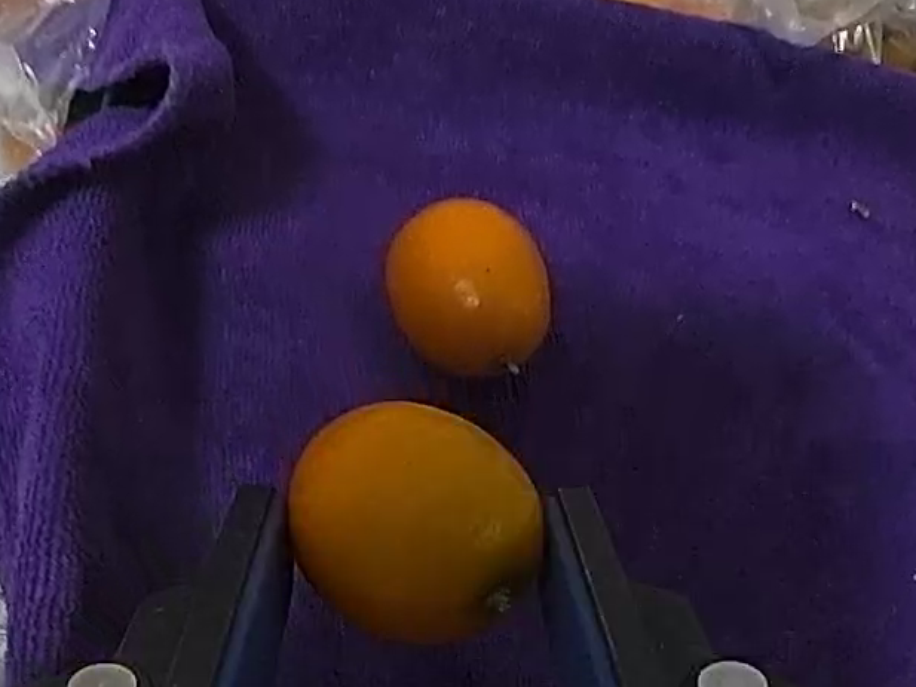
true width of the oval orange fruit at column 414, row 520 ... 3.3 centimetres.
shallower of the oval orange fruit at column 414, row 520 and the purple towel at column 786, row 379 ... The oval orange fruit.
